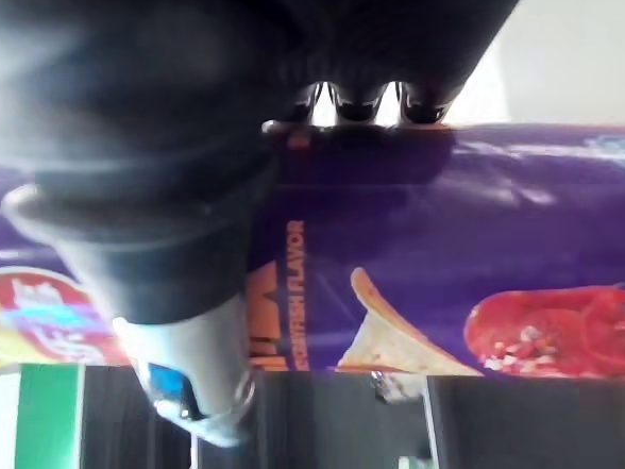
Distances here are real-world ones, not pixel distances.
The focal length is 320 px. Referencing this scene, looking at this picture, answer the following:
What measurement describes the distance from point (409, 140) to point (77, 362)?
0.11 metres

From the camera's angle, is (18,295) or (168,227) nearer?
(168,227)

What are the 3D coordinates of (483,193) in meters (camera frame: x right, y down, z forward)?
(0.039, -0.010, 0.077)

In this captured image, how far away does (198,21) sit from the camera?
0.133 ft

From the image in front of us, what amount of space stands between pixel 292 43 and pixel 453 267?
0.06 metres

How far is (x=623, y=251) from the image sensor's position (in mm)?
74

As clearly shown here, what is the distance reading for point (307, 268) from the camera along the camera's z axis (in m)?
0.07

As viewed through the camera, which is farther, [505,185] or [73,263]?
[505,185]

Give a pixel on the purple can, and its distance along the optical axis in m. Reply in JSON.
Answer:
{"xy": [445, 246], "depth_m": 0.075}

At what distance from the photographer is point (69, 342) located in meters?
0.08

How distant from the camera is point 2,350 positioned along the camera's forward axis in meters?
0.09

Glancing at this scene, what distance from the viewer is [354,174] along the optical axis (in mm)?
78

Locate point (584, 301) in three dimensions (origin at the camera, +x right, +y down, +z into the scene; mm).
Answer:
(63, 16, 76)

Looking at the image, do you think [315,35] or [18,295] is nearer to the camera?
[315,35]

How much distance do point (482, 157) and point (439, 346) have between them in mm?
47

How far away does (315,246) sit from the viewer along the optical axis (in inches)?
2.96

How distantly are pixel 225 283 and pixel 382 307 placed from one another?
1.50 inches

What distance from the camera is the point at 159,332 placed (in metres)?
0.06
